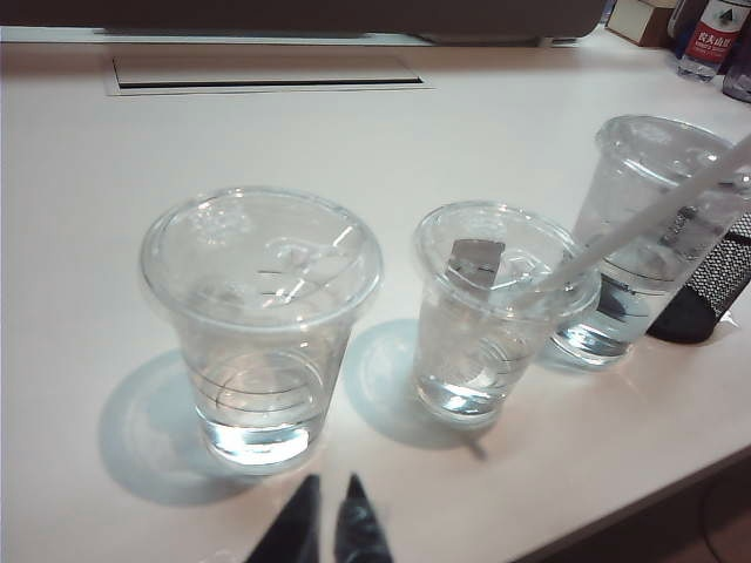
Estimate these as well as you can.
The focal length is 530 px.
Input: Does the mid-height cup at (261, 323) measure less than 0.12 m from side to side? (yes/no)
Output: yes
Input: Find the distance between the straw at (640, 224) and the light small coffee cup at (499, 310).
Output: 0.068 m
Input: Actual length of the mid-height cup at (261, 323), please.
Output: 0.123 m
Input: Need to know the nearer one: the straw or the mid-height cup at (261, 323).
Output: the mid-height cup
